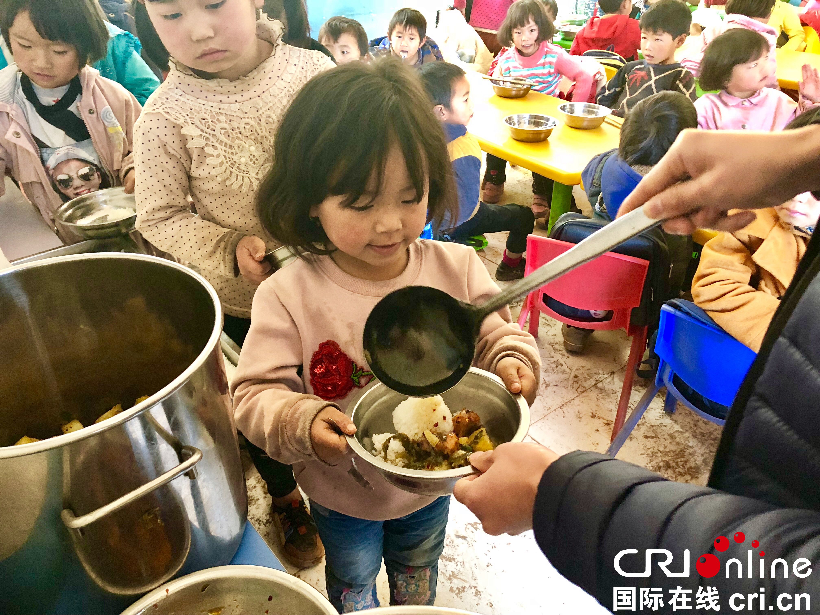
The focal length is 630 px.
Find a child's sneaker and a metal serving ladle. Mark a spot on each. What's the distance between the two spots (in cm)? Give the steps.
Child's sneaker: at (298, 533), depth ≈ 103.8 cm
Metal serving ladle: at (453, 325), depth ≈ 62.8 cm
Difference across the image ≈ 42.2 cm
Depth difference = 103.8 - 62.8 = 41.0 cm
Straight-line distance = sqrt(difference across the image^2 + depth difference^2) = sqrt(42.2^2 + 41.0^2) = 58.8 cm
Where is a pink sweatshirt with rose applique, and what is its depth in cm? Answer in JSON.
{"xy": [339, 365], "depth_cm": 66.2}
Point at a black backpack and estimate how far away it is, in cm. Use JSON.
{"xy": [628, 248], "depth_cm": 122.3}
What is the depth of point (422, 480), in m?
0.52
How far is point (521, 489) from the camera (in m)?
0.47
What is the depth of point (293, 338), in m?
0.66
